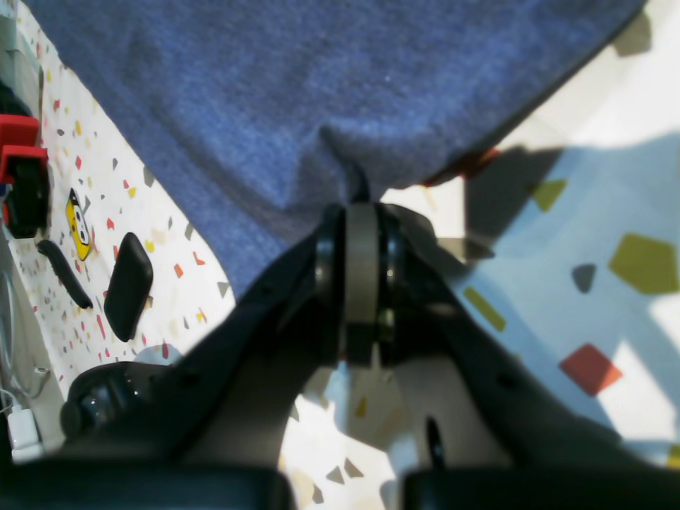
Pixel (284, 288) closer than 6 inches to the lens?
Yes
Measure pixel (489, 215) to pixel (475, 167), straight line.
Approximately 0.6 inches.
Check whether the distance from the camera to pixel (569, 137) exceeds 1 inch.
Yes
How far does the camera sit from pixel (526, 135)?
Somewhere near 3.8 inches.
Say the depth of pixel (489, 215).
Looks like 4.2 inches.
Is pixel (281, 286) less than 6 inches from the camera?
Yes
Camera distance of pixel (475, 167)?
It's about 4.2 inches away.
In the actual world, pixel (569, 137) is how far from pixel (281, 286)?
Around 3.1 inches, point to point.
